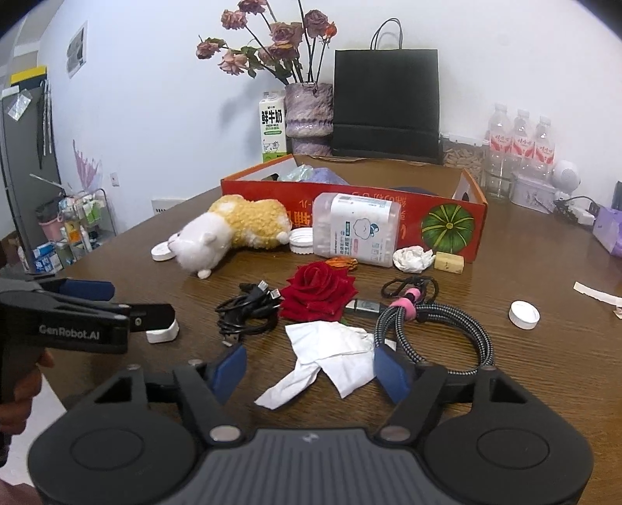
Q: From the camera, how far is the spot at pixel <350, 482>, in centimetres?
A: 4.2 centimetres.
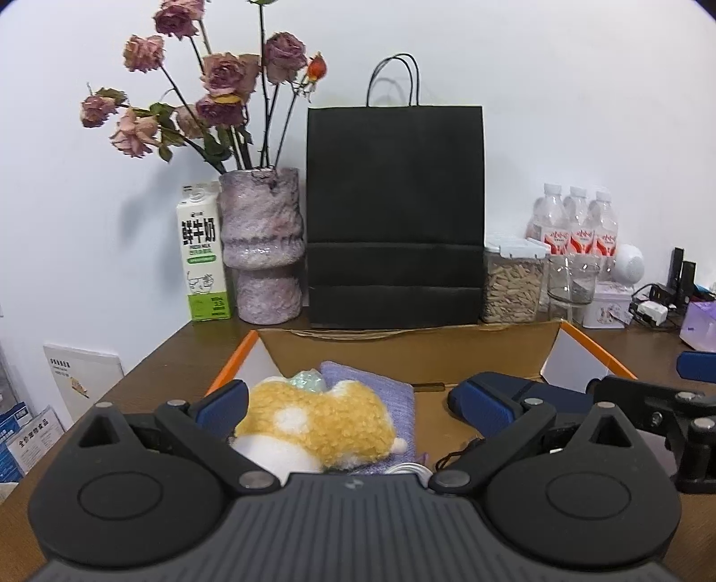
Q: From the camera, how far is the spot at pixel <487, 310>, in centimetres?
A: 49.5 centimetres.
